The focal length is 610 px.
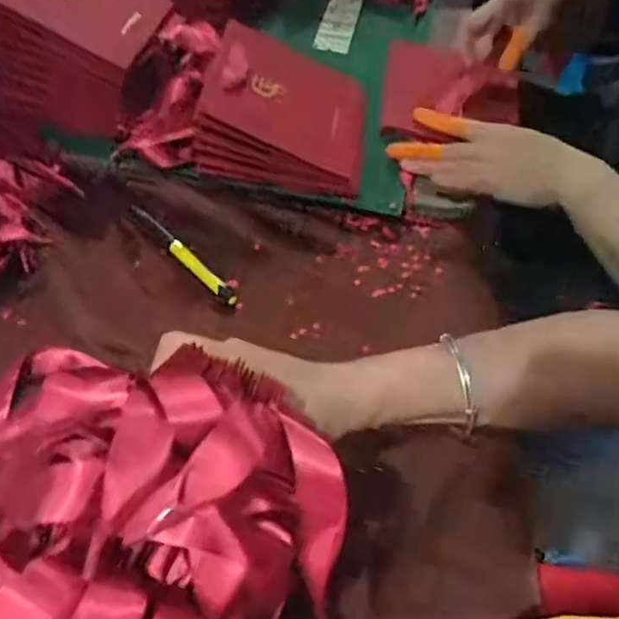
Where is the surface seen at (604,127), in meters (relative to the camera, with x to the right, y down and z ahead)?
(0.406, -0.250, 0.840)

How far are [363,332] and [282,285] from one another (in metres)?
0.07

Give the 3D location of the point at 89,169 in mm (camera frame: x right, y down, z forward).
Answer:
(-187, -118, 515)

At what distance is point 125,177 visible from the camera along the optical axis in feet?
1.70

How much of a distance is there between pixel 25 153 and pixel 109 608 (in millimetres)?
401

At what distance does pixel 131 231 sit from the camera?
0.50 meters

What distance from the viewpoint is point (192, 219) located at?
20.15 inches

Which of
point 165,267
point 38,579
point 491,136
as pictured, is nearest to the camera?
point 38,579

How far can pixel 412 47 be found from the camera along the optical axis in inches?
26.91

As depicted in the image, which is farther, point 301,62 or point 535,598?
point 301,62

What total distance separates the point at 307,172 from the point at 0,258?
9.78 inches

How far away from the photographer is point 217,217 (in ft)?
1.70

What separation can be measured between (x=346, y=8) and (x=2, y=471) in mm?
594

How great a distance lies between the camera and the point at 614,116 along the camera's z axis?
32.00 inches

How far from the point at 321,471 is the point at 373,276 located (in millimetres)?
263

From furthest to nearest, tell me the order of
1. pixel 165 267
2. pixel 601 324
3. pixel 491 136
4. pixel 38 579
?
pixel 491 136
pixel 165 267
pixel 601 324
pixel 38 579

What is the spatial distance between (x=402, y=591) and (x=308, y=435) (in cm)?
16.5

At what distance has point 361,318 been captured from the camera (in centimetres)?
46.8

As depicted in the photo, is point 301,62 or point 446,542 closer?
point 446,542

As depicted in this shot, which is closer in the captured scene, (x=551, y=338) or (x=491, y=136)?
(x=551, y=338)

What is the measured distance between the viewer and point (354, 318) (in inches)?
18.40

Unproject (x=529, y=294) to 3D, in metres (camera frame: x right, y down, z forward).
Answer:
(0.196, -0.013, 0.545)

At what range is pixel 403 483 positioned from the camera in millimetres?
381
